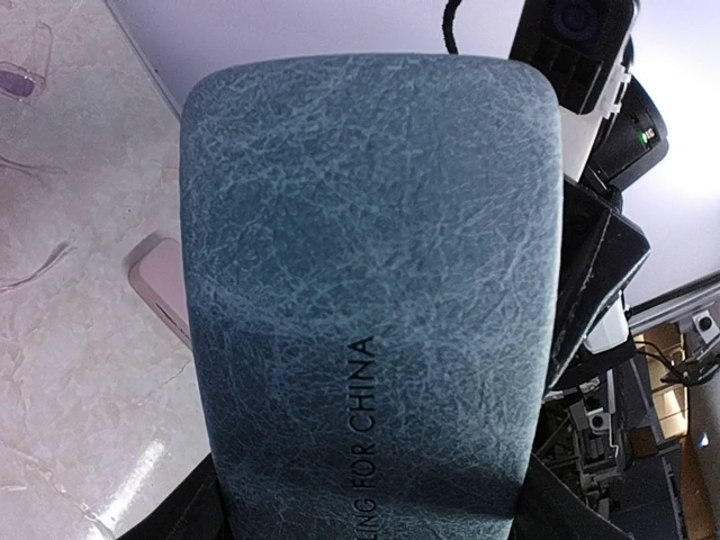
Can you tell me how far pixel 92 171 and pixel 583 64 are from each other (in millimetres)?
456

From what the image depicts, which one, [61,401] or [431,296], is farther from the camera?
[61,401]

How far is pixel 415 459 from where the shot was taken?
0.213 ft

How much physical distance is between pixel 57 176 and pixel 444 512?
44.4 centimetres

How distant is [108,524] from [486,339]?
36.2 centimetres

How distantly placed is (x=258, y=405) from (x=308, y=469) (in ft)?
0.05

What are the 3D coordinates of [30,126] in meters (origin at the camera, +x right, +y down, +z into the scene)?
(-0.353, -0.154, 0.302)

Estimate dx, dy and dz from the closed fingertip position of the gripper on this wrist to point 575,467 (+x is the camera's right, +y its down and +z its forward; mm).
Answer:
(1884, 1679, 2758)

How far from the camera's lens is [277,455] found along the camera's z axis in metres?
0.07

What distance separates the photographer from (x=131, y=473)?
0.936 ft

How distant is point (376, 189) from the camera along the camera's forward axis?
59 mm

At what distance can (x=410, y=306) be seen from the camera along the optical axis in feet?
0.20

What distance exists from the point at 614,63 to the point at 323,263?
0.372ft

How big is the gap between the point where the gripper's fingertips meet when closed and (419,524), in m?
0.03

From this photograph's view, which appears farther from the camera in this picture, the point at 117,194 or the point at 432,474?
the point at 117,194

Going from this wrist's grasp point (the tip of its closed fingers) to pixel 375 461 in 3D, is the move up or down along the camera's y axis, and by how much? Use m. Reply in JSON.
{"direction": "up", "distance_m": 0.017}

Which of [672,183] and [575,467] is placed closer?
[672,183]

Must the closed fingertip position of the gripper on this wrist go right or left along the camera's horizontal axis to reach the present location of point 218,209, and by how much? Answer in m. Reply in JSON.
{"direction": "left", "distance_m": 0.024}

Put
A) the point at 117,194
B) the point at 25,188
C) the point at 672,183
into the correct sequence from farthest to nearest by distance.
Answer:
the point at 672,183 > the point at 117,194 > the point at 25,188

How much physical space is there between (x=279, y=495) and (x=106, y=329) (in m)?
0.34

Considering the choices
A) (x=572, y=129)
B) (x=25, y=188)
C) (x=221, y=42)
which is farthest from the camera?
(x=221, y=42)

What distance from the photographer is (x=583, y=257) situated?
0.417ft

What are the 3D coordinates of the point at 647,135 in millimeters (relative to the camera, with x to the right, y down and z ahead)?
(154, -73, 167)

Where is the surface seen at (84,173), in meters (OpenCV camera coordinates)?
(-0.302, -0.106, 0.354)

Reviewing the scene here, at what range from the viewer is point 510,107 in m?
0.06

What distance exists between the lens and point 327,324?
62 millimetres

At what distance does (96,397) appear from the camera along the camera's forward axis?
0.951 ft
